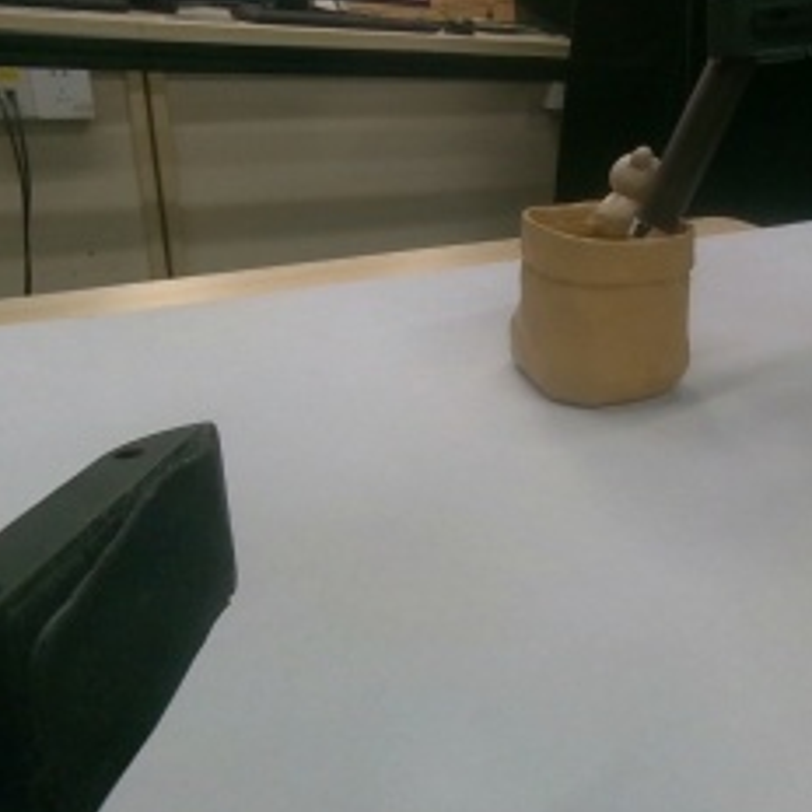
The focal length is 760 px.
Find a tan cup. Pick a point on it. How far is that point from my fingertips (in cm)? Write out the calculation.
Where the fingertips would meet: pixel (576, 454), depth ≈ 11.4 cm
Tan cup: pixel (600, 351), depth ≈ 32.7 cm
Forward = object depth - fingertip depth = 32.7 - 11.4 = 21.3 cm
Right of the fingertips ≈ 2.8 cm
Down from the fingertips ≈ -3.0 cm
Straight-line distance = sqrt(forward^2 + right^2 + down^2) = sqrt(21.3^2 + 2.8^2 + (-3.0)^2) = 21.7 cm
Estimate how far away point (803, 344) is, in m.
0.430
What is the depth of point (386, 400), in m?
0.333
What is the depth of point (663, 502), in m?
0.284
